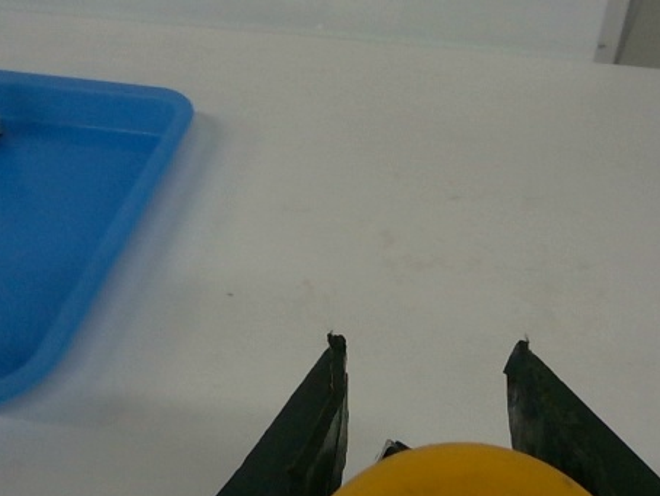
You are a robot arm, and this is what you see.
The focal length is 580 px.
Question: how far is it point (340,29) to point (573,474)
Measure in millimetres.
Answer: About 567mm

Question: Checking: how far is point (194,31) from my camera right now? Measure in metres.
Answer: About 0.579m

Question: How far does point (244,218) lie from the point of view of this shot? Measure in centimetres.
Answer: About 40.7cm

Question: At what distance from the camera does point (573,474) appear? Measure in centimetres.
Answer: About 7.2cm

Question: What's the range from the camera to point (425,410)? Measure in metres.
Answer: About 0.312m

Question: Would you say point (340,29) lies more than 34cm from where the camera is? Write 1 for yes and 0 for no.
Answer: 1

